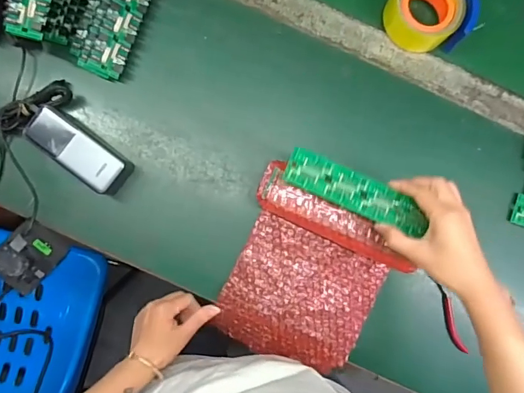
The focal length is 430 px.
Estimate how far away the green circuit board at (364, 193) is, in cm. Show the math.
Endpoints: (287, 162), (428, 224)
Physical span ≈ 17.0 cm
Apparent span = √((428 − 287)² + (224 − 162)²) = 154 px
Depth = focal length × physical span ÷ apparent span = 430 × 17.0 ÷ 154 = 47.5 cm
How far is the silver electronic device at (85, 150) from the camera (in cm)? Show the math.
Endpoints: (33, 116), (122, 185)
Physical span ≈ 14.8 cm
Apparent span = √((122 − 33)² + (185 − 116)²) = 113 px
Depth = focal length × physical span ÷ apparent span = 430 × 14.8 ÷ 113 = 56.3 cm
